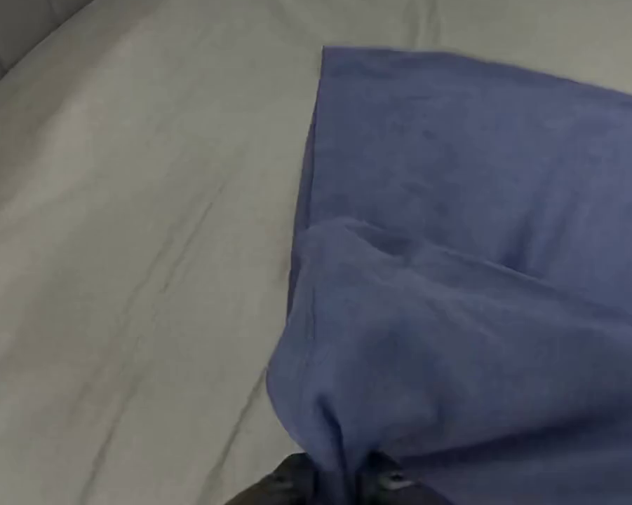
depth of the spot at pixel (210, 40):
38.5 cm.
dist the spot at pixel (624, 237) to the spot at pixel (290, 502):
24.5 cm.
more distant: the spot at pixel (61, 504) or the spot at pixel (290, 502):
The spot at pixel (61, 504).
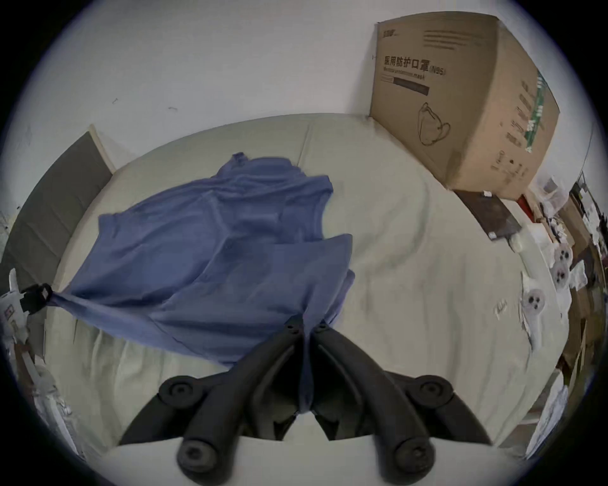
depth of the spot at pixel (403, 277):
22.0 cm.
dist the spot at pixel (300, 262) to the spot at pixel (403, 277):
14.2 cm.
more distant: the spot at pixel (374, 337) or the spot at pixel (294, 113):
The spot at pixel (294, 113).
